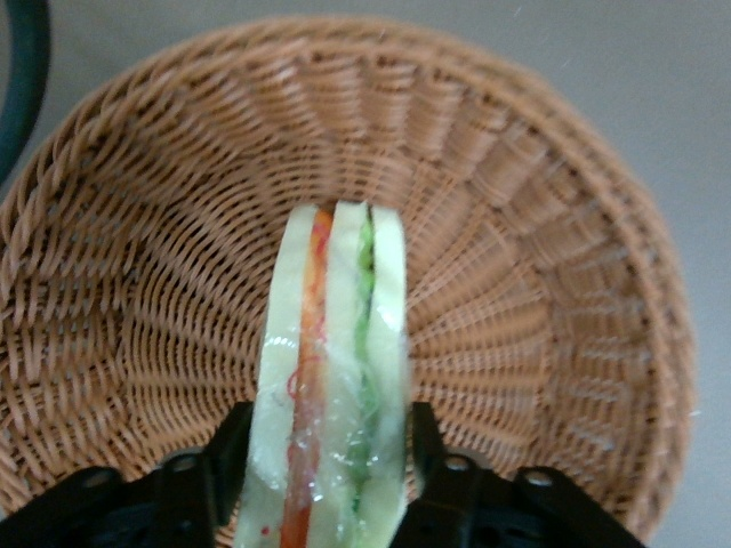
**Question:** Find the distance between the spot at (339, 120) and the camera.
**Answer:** Roughly 7.6 inches.

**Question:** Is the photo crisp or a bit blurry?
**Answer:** A bit blurry

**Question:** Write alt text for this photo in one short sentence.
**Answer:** A black gripper holds a plastic-wrapped sandwich over a round wicker basket on a grey surface.

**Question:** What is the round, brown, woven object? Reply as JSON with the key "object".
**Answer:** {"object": "basket"}

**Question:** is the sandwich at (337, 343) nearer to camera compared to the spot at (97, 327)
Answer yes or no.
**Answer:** Yes.

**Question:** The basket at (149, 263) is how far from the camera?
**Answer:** Roughly 8.4 inches.

